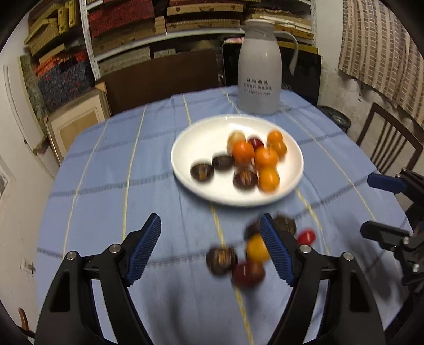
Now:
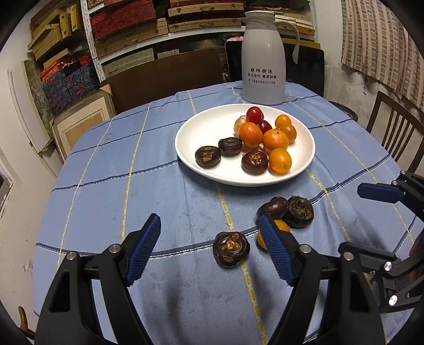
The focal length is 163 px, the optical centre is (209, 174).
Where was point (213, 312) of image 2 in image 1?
[206, 313]
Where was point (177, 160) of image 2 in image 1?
[172, 173]
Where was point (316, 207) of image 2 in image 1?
[299, 224]
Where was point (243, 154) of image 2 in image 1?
[235, 171]
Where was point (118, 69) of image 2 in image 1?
[114, 68]
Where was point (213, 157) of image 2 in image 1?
[207, 175]
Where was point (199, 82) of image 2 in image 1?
[194, 83]
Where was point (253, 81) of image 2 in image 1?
[248, 92]
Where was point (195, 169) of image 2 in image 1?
[190, 185]
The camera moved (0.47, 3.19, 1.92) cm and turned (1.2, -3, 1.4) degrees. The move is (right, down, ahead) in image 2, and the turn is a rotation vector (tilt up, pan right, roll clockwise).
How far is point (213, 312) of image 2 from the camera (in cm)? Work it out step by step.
In image 1: (206, 313)
Lens distortion: too large to triangulate
Estimated depth ≈ 12.7 cm
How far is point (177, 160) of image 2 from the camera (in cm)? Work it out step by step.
In image 1: (172, 173)
Lens distortion: small
Corrected for the turn = (172, 173) rotated by (-1.2, 3, -1.4) degrees = (181, 177)
Shift in y = 177 - 160 = 17 px
Pixels from centre = 177 - 174 = 3 px
Depth = (focal length · move down - pixels from centre · move ahead) / shift = (163 · 3.19 - 3 · 1.92) / 17 = (519.97 - 5.76) / 17 = 514.21 / 17 = 30.2 cm
